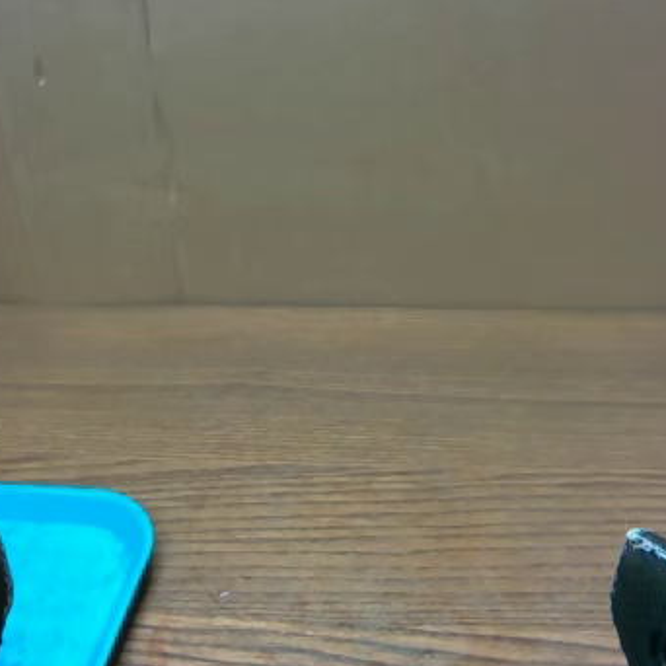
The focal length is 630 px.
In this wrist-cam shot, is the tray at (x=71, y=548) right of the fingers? No.
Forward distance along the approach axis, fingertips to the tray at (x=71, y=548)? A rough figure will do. I'd say 19 cm.
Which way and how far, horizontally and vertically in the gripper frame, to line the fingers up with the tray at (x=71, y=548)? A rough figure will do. Shift 13 cm to the left and 18 cm down.
